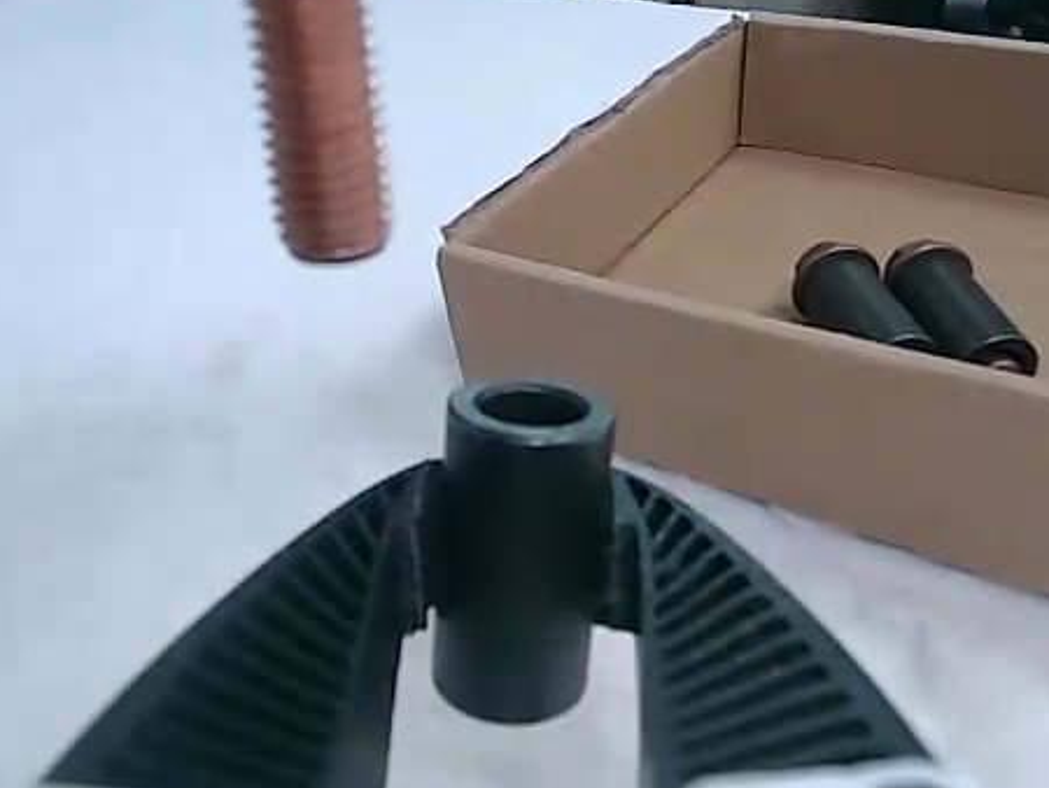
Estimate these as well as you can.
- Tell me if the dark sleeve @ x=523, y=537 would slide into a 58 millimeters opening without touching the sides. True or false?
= True.
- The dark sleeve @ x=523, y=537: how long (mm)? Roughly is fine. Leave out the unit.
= 40
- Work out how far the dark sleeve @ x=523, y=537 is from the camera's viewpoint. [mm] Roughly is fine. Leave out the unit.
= 116
